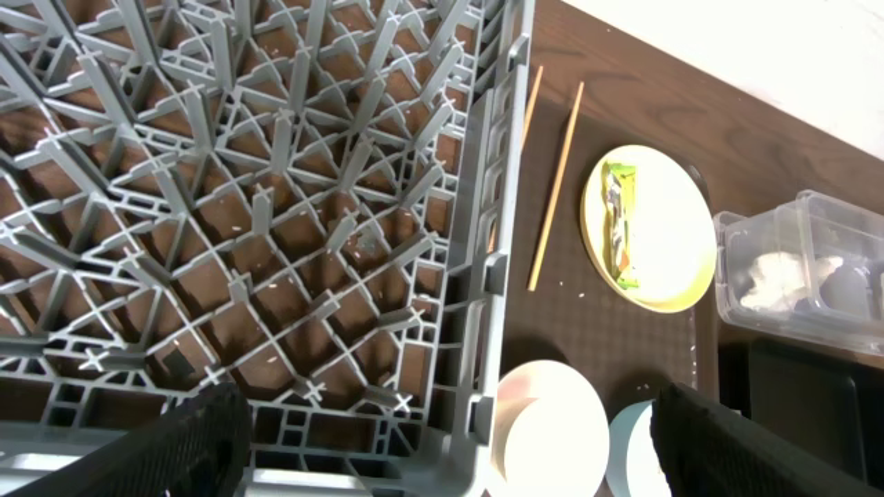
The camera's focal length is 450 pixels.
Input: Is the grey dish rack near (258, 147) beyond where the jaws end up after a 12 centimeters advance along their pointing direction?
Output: yes
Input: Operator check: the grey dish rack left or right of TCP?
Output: left
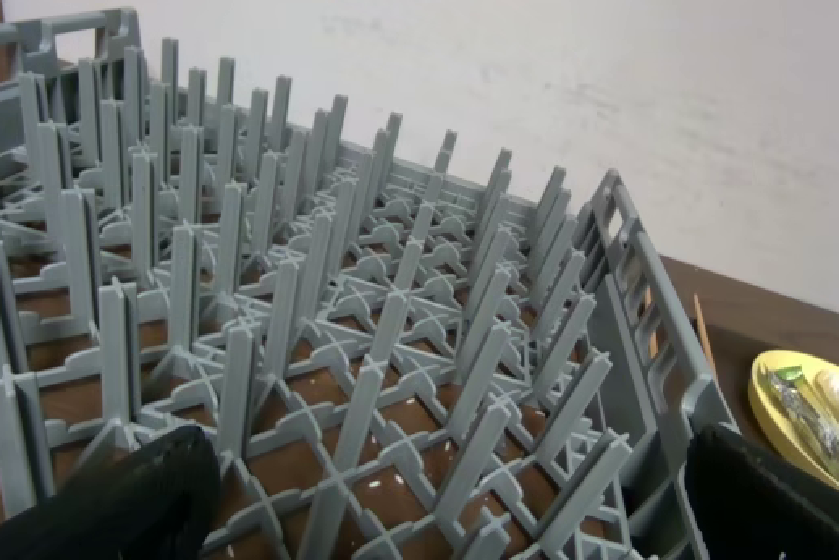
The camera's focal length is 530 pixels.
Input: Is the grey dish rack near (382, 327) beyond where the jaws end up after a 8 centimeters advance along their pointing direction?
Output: yes
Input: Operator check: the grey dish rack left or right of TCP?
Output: left
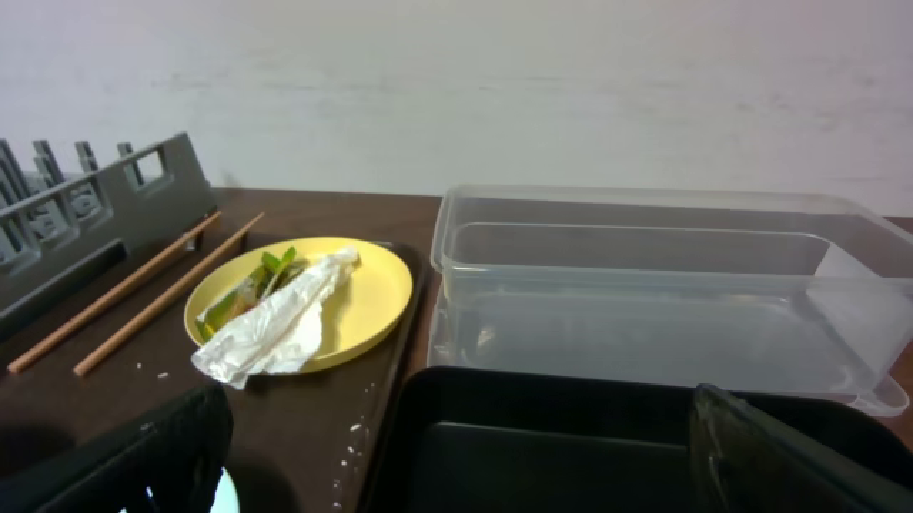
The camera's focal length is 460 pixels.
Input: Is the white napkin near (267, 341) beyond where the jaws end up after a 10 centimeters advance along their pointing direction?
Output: yes
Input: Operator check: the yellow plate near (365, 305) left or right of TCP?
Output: left
